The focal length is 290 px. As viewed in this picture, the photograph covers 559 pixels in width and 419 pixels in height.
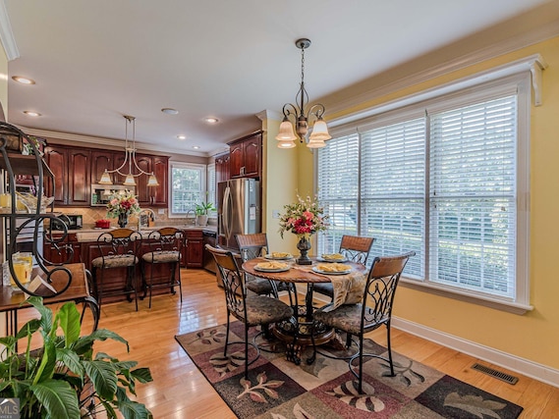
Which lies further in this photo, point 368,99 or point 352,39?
point 368,99

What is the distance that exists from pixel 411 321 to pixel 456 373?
73cm

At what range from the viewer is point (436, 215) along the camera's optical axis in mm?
2914

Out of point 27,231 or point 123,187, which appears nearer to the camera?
point 27,231

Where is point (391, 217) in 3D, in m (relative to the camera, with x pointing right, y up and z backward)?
(1.27, -0.09, -3.30)

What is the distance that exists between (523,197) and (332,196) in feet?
6.64

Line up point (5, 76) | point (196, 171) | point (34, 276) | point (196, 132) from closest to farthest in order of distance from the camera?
point (34, 276) < point (5, 76) < point (196, 132) < point (196, 171)

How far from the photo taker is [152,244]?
4322mm

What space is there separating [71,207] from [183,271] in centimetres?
247

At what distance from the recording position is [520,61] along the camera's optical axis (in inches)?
89.1

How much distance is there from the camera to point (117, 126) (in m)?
4.89

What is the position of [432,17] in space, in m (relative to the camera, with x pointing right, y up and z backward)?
(1.16, 1.46, -2.20)

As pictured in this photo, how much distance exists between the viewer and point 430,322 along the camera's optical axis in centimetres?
291

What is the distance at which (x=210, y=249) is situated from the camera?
7.75 feet

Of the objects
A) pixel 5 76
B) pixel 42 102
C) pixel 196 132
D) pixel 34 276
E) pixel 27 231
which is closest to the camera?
pixel 34 276

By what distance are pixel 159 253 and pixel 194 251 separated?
79.8 inches

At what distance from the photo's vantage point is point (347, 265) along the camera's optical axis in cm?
255

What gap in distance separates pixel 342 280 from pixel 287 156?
2.61 m

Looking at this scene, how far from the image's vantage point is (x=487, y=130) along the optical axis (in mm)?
2556

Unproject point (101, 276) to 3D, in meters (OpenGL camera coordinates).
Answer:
(-2.35, -0.88, -3.72)

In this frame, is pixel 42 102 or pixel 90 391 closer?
pixel 90 391

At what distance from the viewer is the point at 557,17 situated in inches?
84.0

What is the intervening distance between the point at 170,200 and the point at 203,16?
16.8ft
